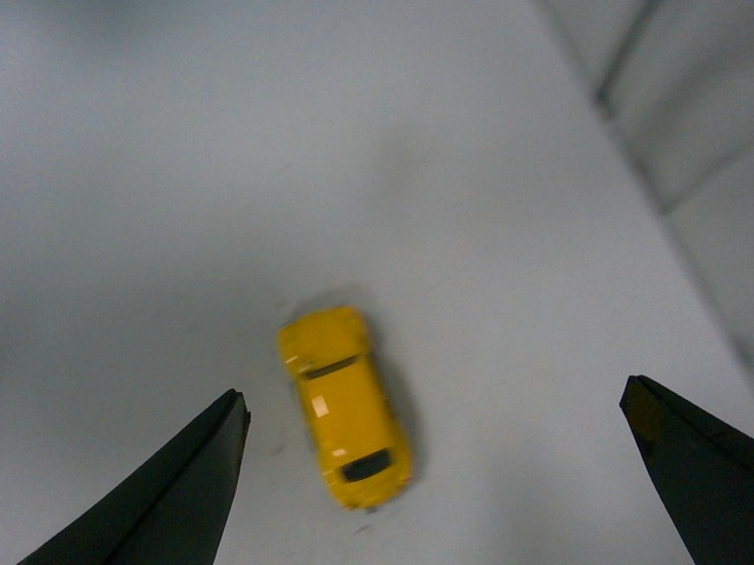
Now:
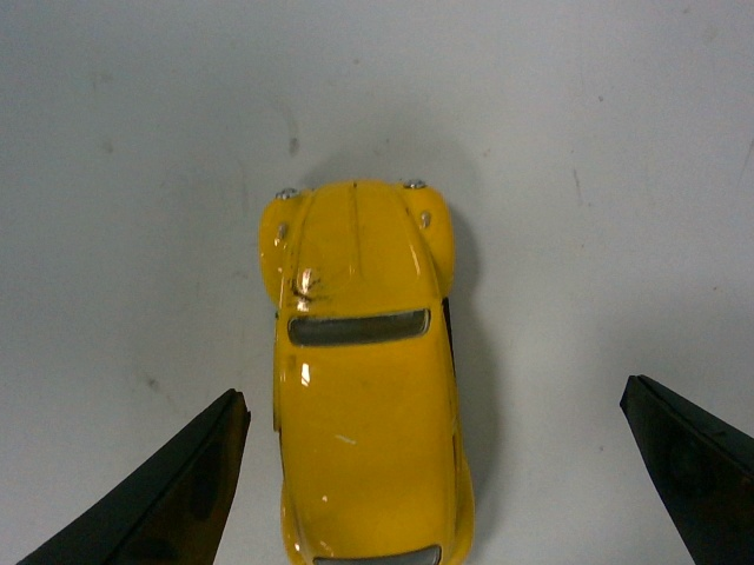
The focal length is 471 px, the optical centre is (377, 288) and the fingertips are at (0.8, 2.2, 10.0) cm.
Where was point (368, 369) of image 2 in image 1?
[338, 385]
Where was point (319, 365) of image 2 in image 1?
[318, 386]
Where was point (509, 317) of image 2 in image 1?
[404, 354]
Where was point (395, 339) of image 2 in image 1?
[347, 369]
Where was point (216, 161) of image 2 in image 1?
[244, 322]
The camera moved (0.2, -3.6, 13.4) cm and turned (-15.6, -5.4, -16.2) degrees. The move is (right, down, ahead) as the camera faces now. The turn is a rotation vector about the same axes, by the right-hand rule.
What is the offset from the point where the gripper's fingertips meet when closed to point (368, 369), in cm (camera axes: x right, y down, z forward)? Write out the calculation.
Match in image 1: (338, 385)
Lens distortion: small
With the camera's turn undone = (338, 385) rotated by (15.6, 5.4, 16.2) degrees = (375, 249)
Disparity in y = 249 - 369 = -120 px
Pixels from centre = 249 - 288 = -39 px
Depth = (focal length * move down - pixels from centre * move ahead) / disparity = (471 * (-3.6) - (-39) * 13.4) / (-120) = (-1695.6 - (-522.6)) / (-120) = -1173 / (-120) = 9.8 cm
Right of the camera = (x - centre x) * depth / focal length = (368 - 377) * 9.8 / 471 = -0.2 cm
Down from the camera = (y - centre y) * depth / focal length = (369 - 288) * 9.8 / 471 = 1.7 cm
Offset = (right, down, depth) - fingertips = (-0.2, 1.7, 9.8) - (0.8, 2.2, 10.0) = (-1.0, -0.5, -0.2) cm
Would closing now pinch that exact spot? yes
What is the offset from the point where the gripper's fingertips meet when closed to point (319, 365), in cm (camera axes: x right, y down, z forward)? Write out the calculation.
Match in image 1: (318, 386)
Lens distortion: small
With the camera's turn undone = (318, 386) rotated by (15.6, 5.4, 16.2) degrees = (356, 244)
Disparity in y = 244 - 365 = -121 px
Pixels from centre = 244 - 288 = -44 px
Depth = (focal length * move down - pixels from centre * move ahead) / disparity = (471 * (-3.6) - (-44) * 13.4) / (-121) = (-1695.6 - (-589.6)) / (-121) = -1106 / (-121) = 9.1 cm
Right of the camera = (x - centre x) * depth / focal length = (319 - 377) * 9.1 / 471 = -1.1 cm
Down from the camera = (y - centre y) * depth / focal length = (365 - 288) * 9.1 / 471 = 1.5 cm
Offset = (right, down, depth) - fingertips = (-1.1, 1.5, 9.1) - (0.8, 2.2, 10.0) = (-1.9, -0.7, -0.9) cm
Would closing now pinch that exact spot? maybe
